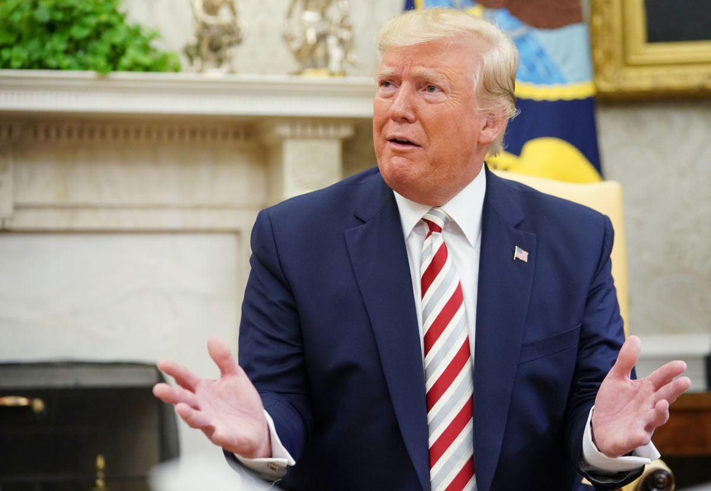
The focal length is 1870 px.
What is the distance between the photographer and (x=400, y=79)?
12.1 ft

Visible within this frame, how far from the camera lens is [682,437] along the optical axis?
259 inches

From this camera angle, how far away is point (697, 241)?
786 cm

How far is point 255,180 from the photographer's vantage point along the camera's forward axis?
25.0 ft

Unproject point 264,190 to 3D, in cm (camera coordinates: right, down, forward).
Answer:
(-37, -23, 765)

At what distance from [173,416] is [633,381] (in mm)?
3912

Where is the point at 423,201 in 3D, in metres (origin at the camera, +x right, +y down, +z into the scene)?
(0.14, -0.09, 3.78)

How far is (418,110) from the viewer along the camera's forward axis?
3641mm

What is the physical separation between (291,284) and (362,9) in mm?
4141

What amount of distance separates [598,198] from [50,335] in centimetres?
297

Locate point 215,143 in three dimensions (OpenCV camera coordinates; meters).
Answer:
(-0.56, -0.41, 7.53)

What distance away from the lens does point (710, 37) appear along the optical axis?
299 inches

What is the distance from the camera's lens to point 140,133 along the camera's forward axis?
732cm

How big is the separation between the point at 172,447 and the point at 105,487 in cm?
59

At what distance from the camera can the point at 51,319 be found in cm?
734

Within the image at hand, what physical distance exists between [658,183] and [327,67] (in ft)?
5.23

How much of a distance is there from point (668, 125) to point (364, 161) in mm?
1282

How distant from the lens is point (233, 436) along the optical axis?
2.87 m
